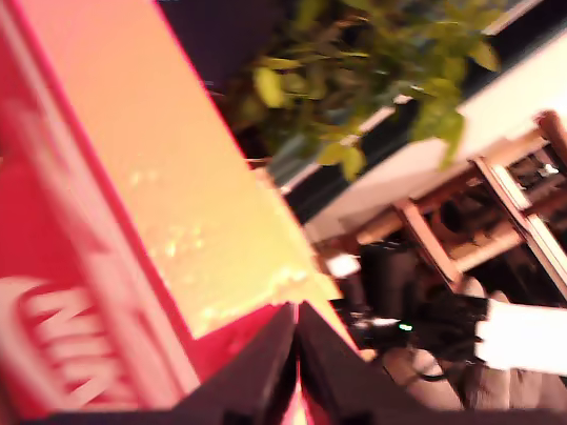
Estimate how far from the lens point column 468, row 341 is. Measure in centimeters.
Point column 468, row 341 sits about 48.7 centimeters away.
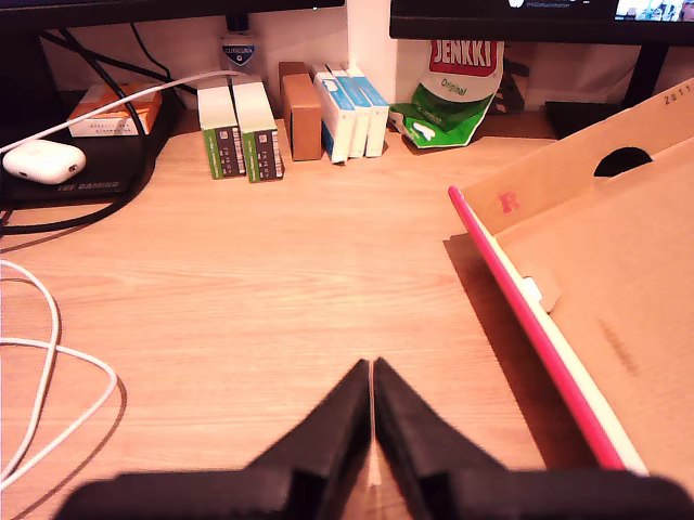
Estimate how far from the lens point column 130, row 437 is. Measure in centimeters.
Point column 130, row 437 sits about 25.1 centimeters away.
